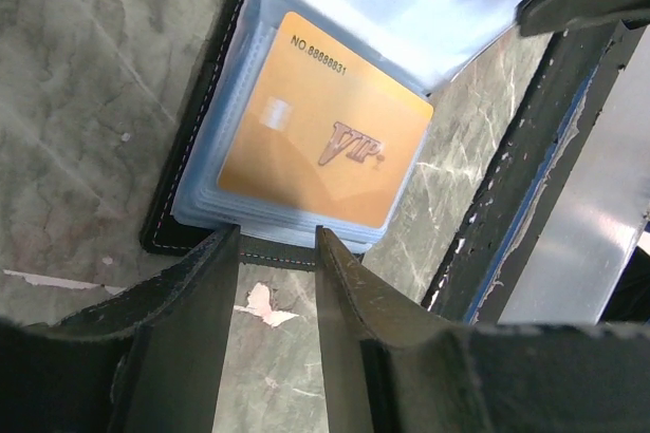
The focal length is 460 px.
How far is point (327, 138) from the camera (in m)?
0.149
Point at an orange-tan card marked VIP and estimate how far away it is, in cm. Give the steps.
Location: (334, 121)
Edge pixels: (298, 208), (361, 58)
Span in the image = √((361 − 298)² + (208 − 58)²) = 163 px
Physical span ≈ 5.3 cm
Distance = focal length × physical span ÷ span in the image = 460 × 5.3 ÷ 163 = 15.0 cm
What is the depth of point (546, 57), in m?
0.273
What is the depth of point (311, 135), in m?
0.145
